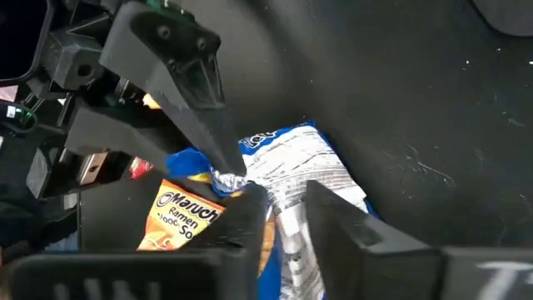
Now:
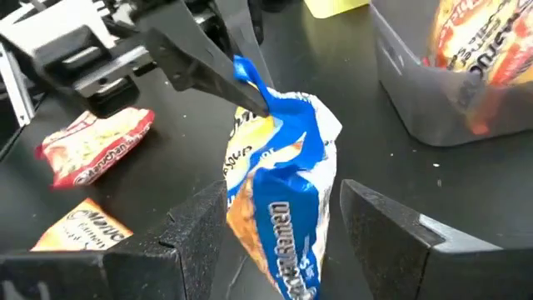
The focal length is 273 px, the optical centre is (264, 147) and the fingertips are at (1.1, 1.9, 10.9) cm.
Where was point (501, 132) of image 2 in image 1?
out of view
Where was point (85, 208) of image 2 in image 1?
[166, 191]
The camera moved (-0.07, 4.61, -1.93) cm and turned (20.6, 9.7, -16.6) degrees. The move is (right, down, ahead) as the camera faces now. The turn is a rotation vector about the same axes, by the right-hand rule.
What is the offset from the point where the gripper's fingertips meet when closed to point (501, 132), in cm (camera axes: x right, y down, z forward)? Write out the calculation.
Same point in image 1: out of view, so can't triangulate
Depth by eye ≈ 20.6 cm
Right of the camera ≈ 18.2 cm
Down from the camera ≈ -1.1 cm
Offset = (right, down, depth) - fingertips = (18.2, -1.1, 20.6) - (1.1, 1.9, 10.9) = (17.1, -3.0, 9.7) cm
Between the fingers? no
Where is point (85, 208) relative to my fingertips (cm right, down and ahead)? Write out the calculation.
Same point in image 1: (166, 191)
Lens distortion: small
Corrected for the turn = (166, 191) rotated by (-20.6, -9.7, 16.6) degrees = (67, 265)
Disparity in y = 265 - 208 = 57 px
Pixels from centre = 265 - 147 = 118 px
Depth = (focal length * move down - pixels from centre * move ahead) / disparity = (273 * 4.61 - 118 * (-1.93)) / 57 = (1258.53 - (-227.74)) / 57 = 1486.27 / 57 = 26.1 cm
Right of the camera ≈ -17.4 cm
Down from the camera ≈ 5.9 cm
Offset = (right, down, depth) - fingertips = (-17.4, 5.9, 26.1) - (1.1, 1.9, 10.9) = (-18.5, 4.0, 15.2) cm
Between the fingers? no
